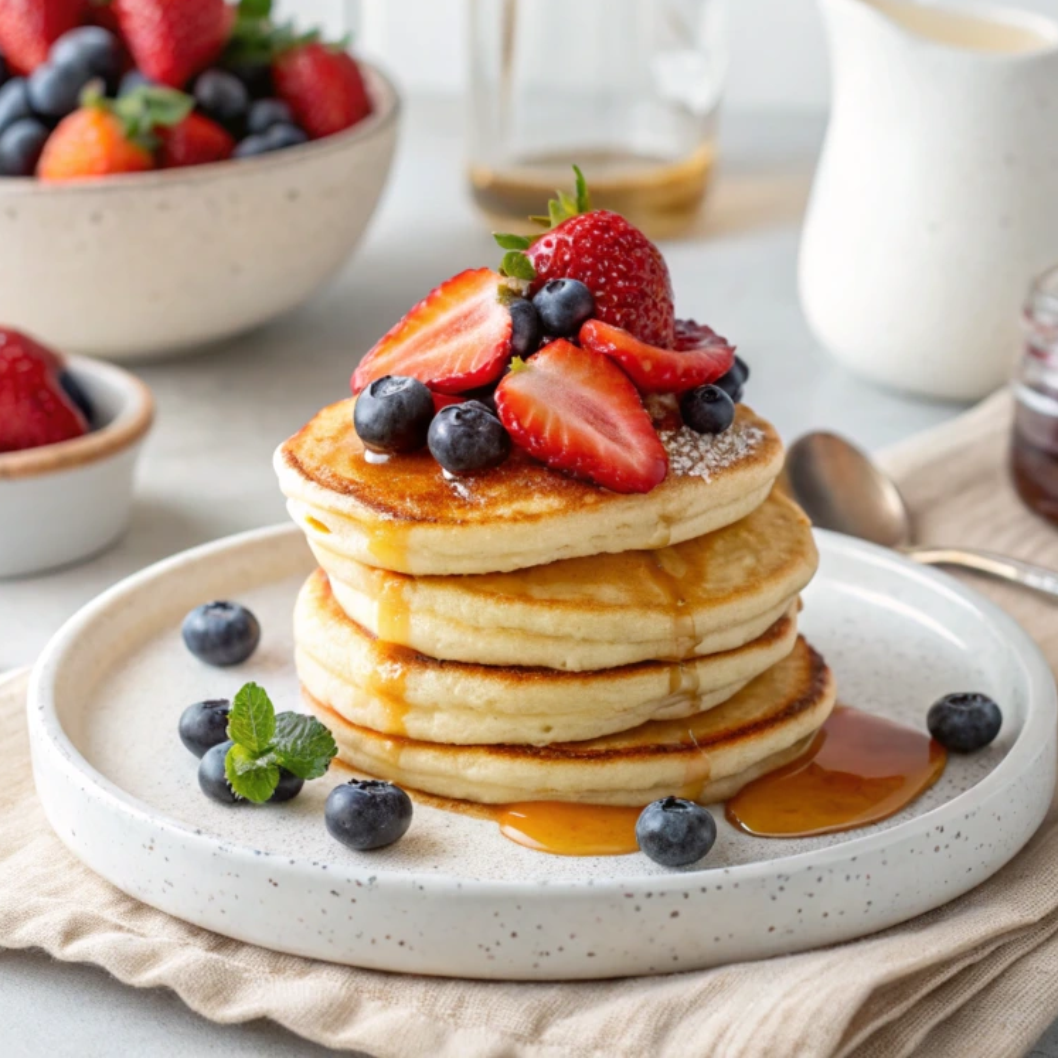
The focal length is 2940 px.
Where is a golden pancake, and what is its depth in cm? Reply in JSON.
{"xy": [618, 757], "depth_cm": 61.6}
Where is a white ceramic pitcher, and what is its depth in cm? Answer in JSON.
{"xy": [958, 183], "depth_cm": 84.3}
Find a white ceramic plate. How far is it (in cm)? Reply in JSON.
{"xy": [463, 856], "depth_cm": 60.4}
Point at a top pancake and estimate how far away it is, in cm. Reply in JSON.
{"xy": [512, 502], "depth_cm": 60.9}
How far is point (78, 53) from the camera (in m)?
0.87
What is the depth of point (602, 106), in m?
1.00
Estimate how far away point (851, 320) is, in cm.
87.4
